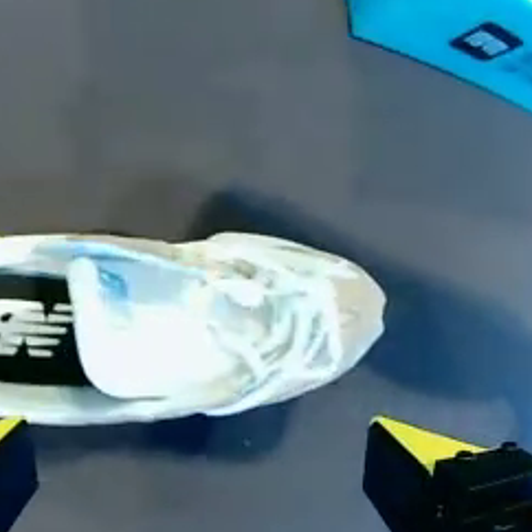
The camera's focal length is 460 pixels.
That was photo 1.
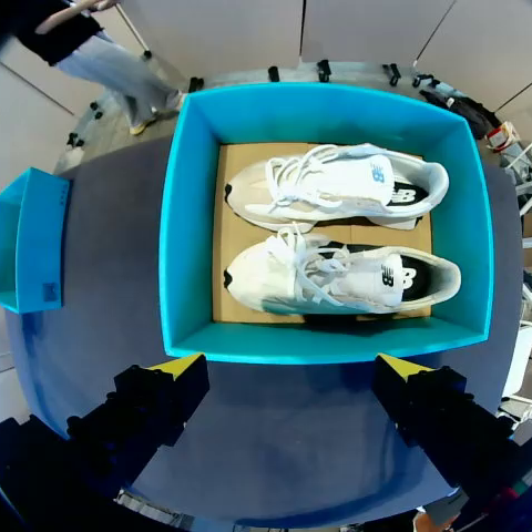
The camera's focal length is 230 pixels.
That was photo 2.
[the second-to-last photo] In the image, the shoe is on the left.
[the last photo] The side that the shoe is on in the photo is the right.
